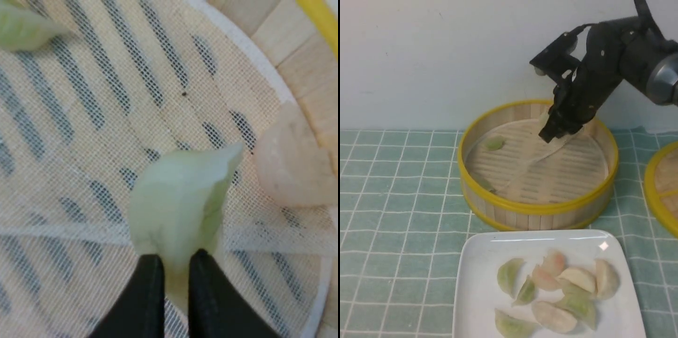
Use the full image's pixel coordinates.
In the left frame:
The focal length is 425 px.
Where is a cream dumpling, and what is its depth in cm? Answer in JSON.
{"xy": [294, 169], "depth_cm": 18.2}
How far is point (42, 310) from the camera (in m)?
0.17
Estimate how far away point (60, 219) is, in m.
0.17
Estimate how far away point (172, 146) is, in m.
0.18
